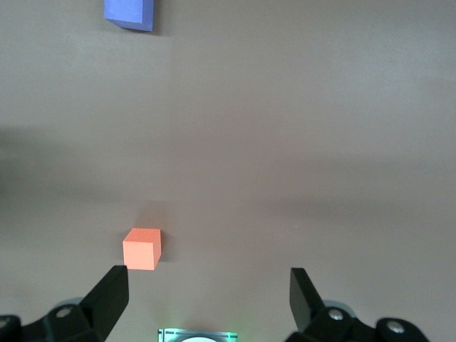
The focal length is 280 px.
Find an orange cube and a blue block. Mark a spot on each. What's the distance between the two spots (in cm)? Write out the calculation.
Orange cube: pixel (141, 244), depth ≈ 54.6 cm
Blue block: pixel (133, 14), depth ≈ 42.6 cm
Gap in the image plane ≈ 39.0 cm
Depth gap = 54.6 - 42.6 = 12.0 cm
Total distance = sqrt(gap in the image plane^2 + depth gap^2) = sqrt(39.0^2 + 12.0^2) = 40.8 cm
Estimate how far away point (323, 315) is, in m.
0.10
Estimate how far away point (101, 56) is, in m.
0.50
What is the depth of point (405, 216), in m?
0.59
